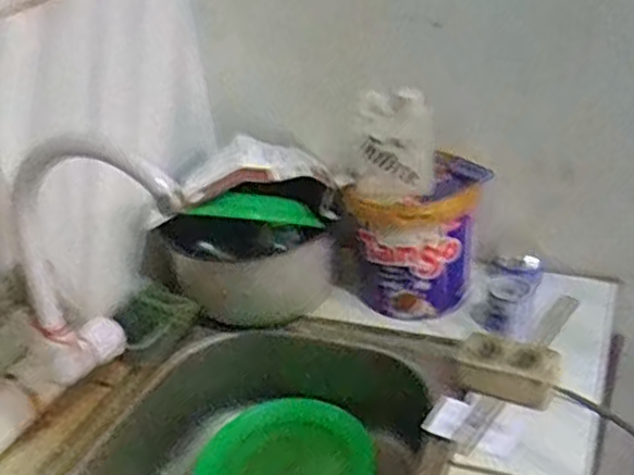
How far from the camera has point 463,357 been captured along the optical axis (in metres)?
0.791

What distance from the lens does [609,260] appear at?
3.219ft

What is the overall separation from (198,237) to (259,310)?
120 millimetres

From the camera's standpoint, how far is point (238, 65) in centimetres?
103.8

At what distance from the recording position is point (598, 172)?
907 millimetres

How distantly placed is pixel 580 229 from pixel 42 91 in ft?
2.243

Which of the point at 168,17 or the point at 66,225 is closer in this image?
the point at 66,225

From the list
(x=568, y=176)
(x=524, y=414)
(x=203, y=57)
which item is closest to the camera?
(x=524, y=414)

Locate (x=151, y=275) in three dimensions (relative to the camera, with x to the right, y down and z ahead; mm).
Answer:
(-215, 50, 970)

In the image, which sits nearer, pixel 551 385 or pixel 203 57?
pixel 551 385

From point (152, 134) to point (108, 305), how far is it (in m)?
0.224

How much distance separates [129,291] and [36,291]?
22.3 centimetres

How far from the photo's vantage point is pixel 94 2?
86.0 centimetres

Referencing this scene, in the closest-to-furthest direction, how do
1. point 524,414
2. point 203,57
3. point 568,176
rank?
point 524,414
point 568,176
point 203,57

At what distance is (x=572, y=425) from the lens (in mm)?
739

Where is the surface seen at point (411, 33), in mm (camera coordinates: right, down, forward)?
(116, -248, 903)

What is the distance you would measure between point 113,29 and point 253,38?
0.635 ft

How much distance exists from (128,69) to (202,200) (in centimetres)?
19.1

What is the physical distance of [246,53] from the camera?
3.365 ft

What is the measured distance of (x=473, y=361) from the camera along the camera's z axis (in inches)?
30.83

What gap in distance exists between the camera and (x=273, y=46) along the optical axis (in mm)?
999

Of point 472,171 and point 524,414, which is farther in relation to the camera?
point 472,171

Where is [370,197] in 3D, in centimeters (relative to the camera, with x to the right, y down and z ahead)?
(6.2, -4.7, 85.6)
